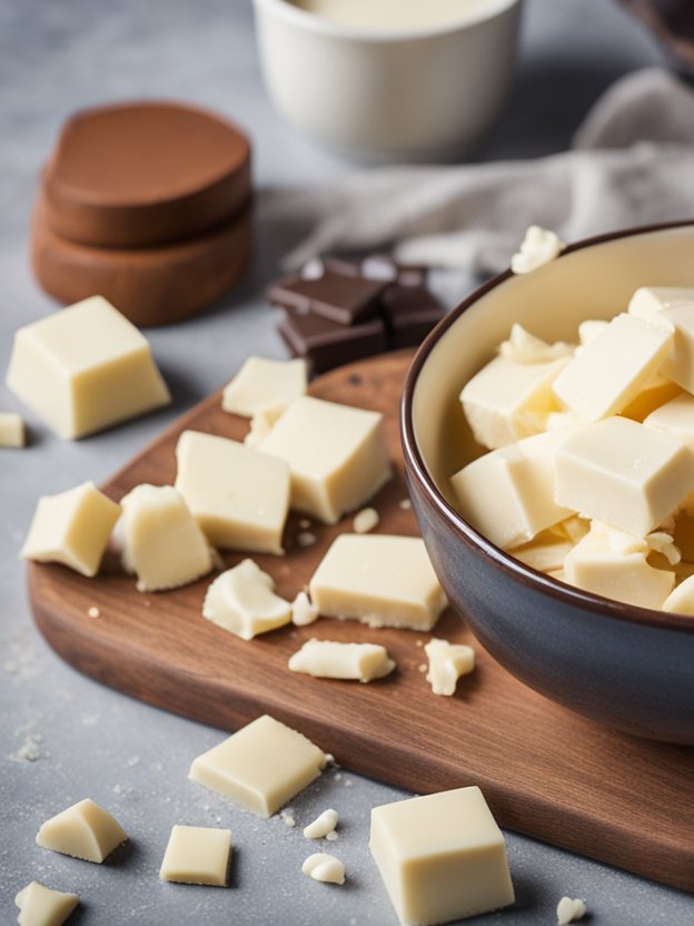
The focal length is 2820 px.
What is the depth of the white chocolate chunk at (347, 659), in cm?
66.2
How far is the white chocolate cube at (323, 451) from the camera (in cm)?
71.0
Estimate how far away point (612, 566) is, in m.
0.619
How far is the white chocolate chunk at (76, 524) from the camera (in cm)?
68.4
